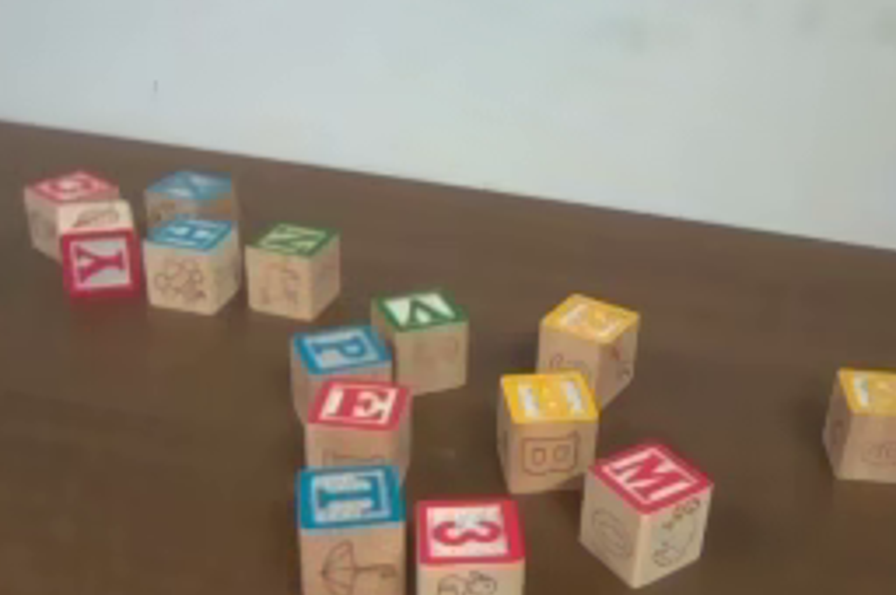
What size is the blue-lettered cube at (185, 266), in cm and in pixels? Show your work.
Physical size ≈ 3.9 cm
Opposite edges: (145, 266), (239, 266)
Size in pixels = 239 - 145 = 94 px
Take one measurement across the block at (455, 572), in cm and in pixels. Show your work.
Physical size ≈ 3.0 cm
Opposite edges: (418, 572), (523, 572)
Size in pixels = 523 - 418 = 105 px
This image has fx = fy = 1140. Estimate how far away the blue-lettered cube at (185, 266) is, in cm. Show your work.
Distance = focal length * physical size / size in pixels = 1140 * 3.9 / 94 = 47.3 cm
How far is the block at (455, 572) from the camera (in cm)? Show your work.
Distance = focal length * physical size / size in pixels = 1140 * 3.0 / 105 = 32.6 cm
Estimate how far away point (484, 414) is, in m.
0.443
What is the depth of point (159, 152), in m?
0.640
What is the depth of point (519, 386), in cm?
40.7
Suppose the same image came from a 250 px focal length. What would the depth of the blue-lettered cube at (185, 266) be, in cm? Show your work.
Distance = focal length * physical size / size in pixels = 250 * 3.9 / 94 = 10.4 cm
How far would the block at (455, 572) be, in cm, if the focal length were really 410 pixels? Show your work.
Distance = focal length * physical size / size in pixels = 410 * 3.0 / 105 = 11.7 cm
